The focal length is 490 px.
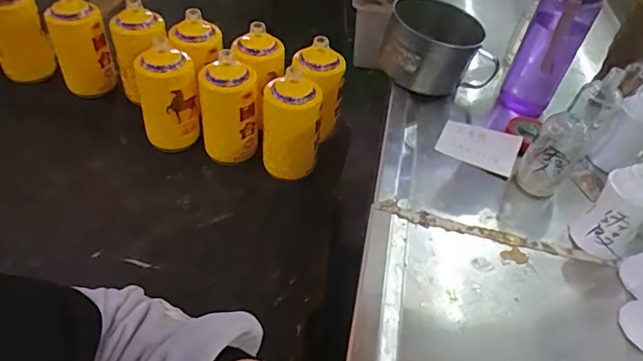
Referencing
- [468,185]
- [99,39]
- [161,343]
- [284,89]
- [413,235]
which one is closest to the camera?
[161,343]

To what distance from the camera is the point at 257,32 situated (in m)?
0.770

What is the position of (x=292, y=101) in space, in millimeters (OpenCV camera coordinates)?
(-41, -112, 685)

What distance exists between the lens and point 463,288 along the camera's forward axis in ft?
1.583

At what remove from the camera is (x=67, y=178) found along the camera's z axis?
793 millimetres

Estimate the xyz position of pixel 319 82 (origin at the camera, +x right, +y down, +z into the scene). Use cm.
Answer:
(-0.3, -15.0, 74.6)

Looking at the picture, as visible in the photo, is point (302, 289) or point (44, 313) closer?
point (44, 313)

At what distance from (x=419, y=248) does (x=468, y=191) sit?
0.146m

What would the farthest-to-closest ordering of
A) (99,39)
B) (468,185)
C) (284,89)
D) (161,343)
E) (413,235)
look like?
(99,39), (284,89), (468,185), (413,235), (161,343)

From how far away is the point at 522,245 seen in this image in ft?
1.738

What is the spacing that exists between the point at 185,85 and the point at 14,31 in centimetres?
39.1

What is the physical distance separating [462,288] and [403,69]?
12.86 inches

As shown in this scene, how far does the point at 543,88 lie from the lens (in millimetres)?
661

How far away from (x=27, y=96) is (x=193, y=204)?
42.8 cm

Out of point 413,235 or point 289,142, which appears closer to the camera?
point 413,235

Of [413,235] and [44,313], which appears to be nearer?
[44,313]

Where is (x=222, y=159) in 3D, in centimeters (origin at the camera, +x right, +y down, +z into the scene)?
(-16.2, -3.4, 79.8)

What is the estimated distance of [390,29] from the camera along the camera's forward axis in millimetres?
670

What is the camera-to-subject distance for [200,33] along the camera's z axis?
80.1 cm

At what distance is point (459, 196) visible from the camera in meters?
0.615

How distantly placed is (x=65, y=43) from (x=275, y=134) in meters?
0.441

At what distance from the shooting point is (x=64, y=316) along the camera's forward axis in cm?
29.1

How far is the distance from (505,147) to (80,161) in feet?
2.160
